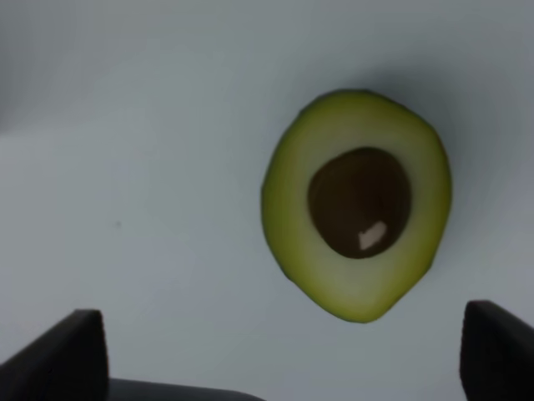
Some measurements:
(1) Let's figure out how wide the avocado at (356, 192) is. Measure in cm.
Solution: 6.8 centimeters, roughly.
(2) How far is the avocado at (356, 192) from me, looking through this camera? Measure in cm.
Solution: Looks like 17.2 centimeters.
